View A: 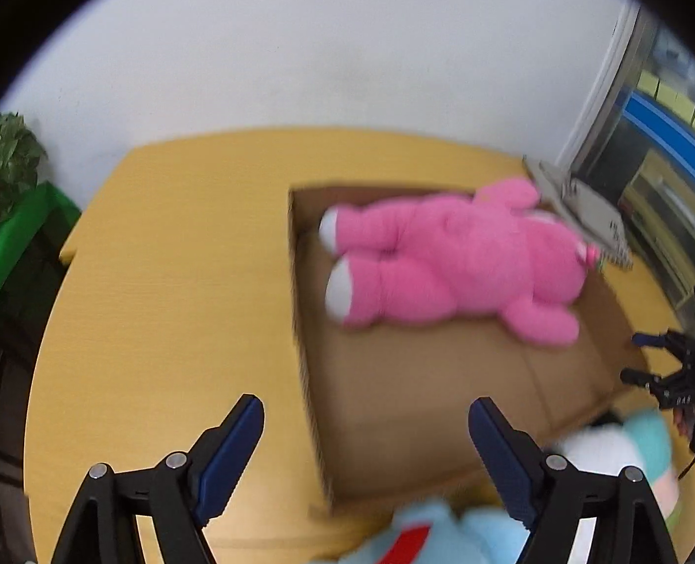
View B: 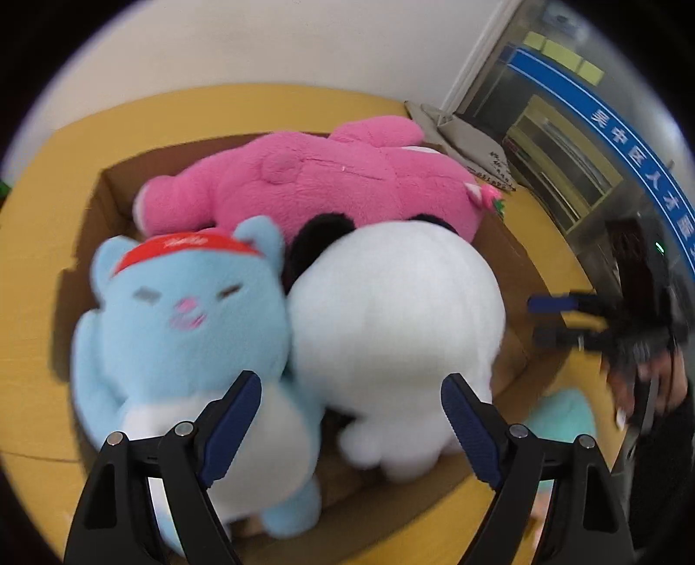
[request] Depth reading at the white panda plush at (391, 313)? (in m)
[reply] roughly 0.137 metres
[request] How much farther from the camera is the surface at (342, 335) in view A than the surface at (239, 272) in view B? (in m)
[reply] 0.190 metres
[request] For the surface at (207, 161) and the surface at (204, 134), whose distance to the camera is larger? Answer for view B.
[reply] the surface at (204, 134)
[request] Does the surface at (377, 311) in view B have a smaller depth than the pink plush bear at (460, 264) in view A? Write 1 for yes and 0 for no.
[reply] 1
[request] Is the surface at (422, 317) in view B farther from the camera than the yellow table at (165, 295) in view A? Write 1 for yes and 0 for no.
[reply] 0
